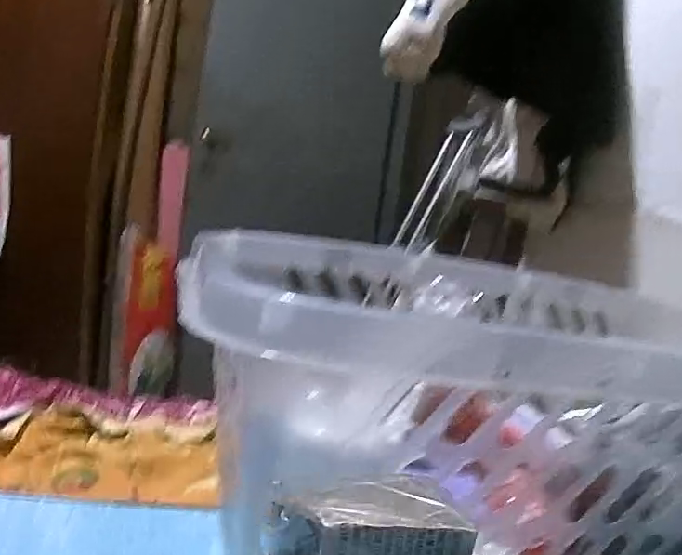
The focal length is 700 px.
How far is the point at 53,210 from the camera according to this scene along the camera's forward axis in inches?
82.42

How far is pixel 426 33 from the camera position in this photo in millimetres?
1105

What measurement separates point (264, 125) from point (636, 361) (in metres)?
2.47

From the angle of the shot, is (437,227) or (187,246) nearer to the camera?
(437,227)

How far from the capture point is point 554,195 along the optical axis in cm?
135.4

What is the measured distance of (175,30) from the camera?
2525 millimetres

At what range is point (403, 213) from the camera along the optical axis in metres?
2.62

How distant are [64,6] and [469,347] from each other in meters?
2.26

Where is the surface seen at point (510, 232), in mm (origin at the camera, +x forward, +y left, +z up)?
(1548, -382, 109)

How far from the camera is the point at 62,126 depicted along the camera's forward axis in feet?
6.78

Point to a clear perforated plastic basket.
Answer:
(458,336)

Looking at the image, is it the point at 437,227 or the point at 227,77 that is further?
the point at 227,77

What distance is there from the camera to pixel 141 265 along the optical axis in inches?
93.05

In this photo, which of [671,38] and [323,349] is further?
[671,38]

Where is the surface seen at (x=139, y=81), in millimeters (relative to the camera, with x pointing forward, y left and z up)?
(2420, 732, 745)

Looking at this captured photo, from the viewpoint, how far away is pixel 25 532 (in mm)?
258

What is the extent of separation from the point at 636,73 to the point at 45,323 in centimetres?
185.6

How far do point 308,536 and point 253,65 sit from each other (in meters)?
2.54
